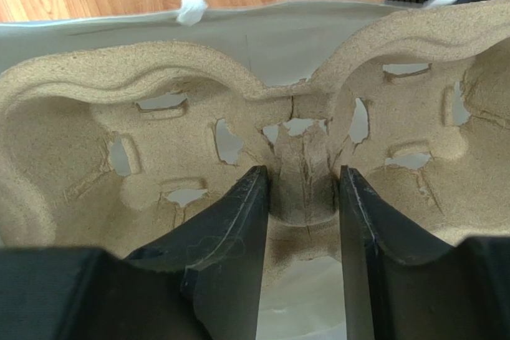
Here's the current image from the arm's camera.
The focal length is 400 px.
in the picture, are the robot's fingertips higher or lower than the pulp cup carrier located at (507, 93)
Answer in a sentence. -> The robot's fingertips are lower in the picture.
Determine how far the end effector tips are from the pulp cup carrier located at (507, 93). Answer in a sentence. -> Measured at the fingertips, my distance to the pulp cup carrier located at (507, 93) is 8.8 centimeters.
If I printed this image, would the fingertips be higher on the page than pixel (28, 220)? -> Yes.
